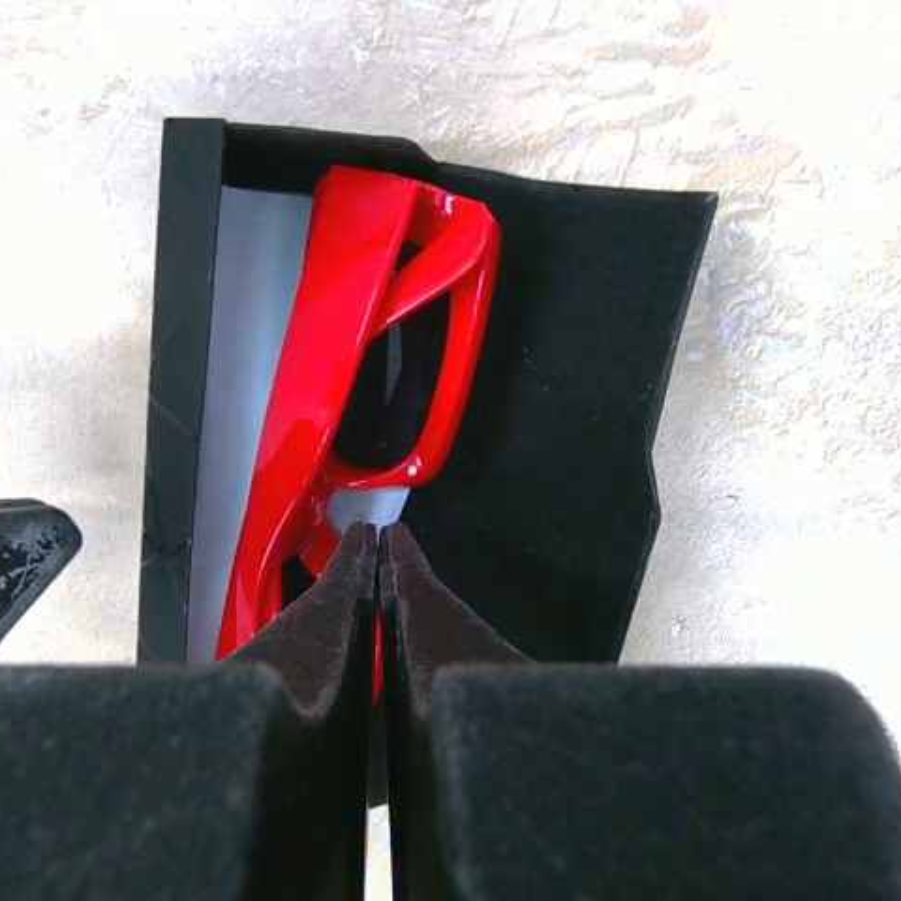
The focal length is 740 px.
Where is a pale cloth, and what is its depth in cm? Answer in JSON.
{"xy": [248, 338], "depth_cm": 17.1}
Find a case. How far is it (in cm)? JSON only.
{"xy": [579, 415], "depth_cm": 13.3}
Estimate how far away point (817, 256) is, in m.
0.142
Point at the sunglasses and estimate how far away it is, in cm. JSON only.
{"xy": [353, 320], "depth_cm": 13.2}
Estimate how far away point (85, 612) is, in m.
0.209
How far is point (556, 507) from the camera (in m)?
0.138
